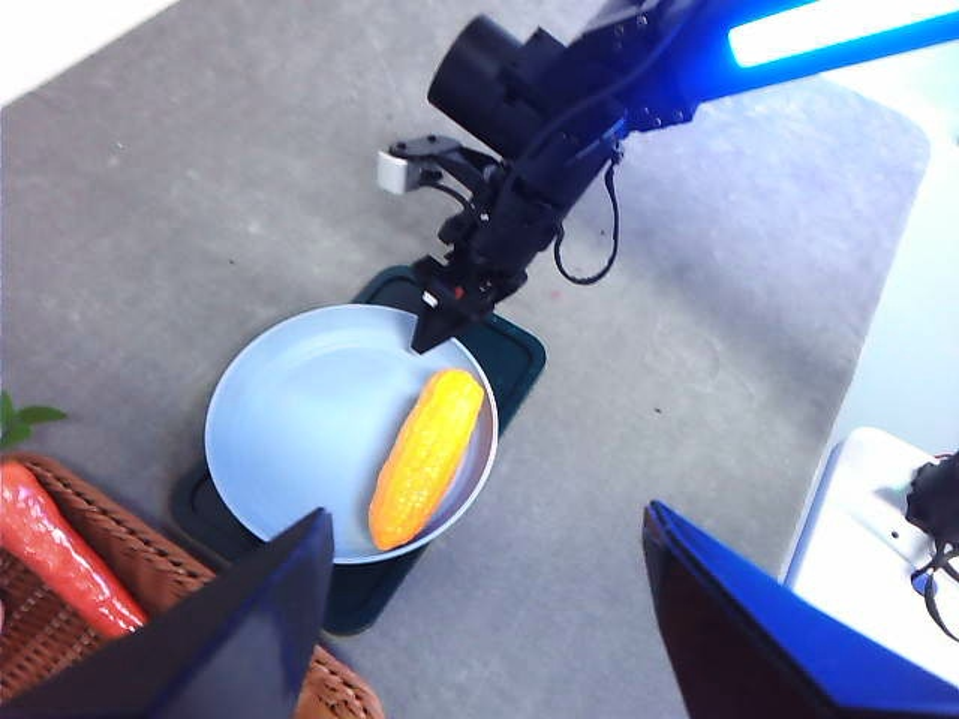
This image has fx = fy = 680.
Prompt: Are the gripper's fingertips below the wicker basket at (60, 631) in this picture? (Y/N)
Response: N.

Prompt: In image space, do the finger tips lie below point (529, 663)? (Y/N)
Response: N.

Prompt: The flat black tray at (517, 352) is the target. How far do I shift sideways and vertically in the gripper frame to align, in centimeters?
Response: 2.1 cm right, 12.1 cm down.

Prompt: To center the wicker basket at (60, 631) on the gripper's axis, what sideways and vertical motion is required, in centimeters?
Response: 26.2 cm left, 22.8 cm down.

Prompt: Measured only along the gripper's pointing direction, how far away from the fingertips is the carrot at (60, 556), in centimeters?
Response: Roughly 22.2 cm.

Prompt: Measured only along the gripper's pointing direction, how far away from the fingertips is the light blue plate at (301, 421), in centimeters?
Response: Roughly 35.9 cm.

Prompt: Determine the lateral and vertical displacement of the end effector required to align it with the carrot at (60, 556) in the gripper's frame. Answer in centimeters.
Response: 24.7 cm left, 17.1 cm down.

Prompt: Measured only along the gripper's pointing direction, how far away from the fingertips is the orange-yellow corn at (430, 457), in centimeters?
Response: Roughly 30.9 cm.

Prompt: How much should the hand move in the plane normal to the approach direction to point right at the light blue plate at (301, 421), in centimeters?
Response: 14.3 cm left, 15.2 cm down.

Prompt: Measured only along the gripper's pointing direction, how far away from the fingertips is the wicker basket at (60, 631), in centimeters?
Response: Roughly 22.5 cm.

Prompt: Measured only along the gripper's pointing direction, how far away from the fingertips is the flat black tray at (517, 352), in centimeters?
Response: Roughly 42.8 cm.

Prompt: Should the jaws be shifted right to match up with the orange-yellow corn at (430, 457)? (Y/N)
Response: N

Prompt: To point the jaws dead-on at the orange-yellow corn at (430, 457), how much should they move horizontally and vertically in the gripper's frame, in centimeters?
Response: 4.2 cm left, 15.5 cm down.

